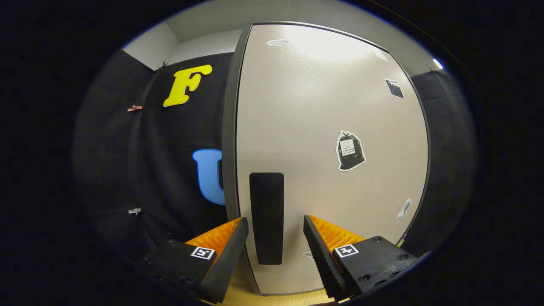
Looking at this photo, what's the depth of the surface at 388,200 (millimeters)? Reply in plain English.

From the viewpoint of this photo, the surface at 388,200 is 157 millimetres away.

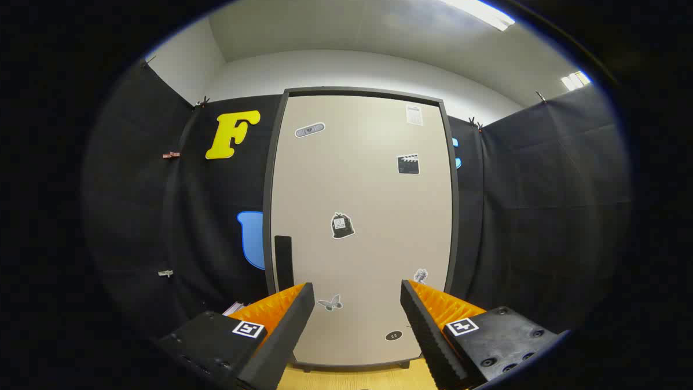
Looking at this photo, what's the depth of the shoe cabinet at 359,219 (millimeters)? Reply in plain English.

From the viewpoint of this photo, the shoe cabinet at 359,219 is 329 millimetres away.

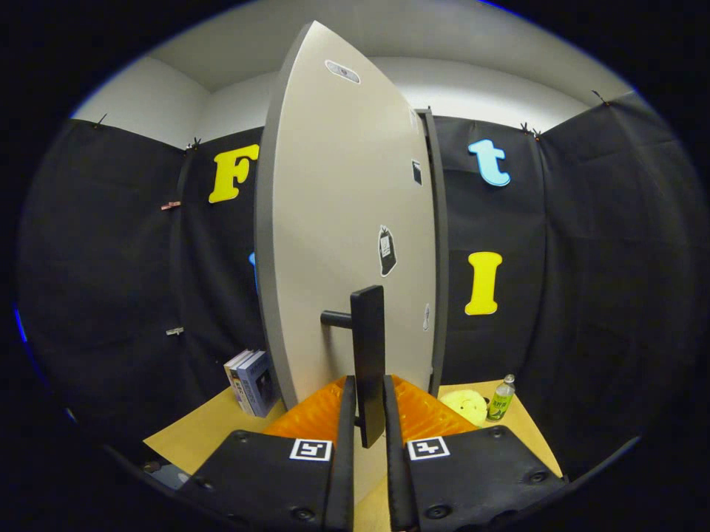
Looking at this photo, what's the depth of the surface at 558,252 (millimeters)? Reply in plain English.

From the viewpoint of this photo, the surface at 558,252 is 766 millimetres away.

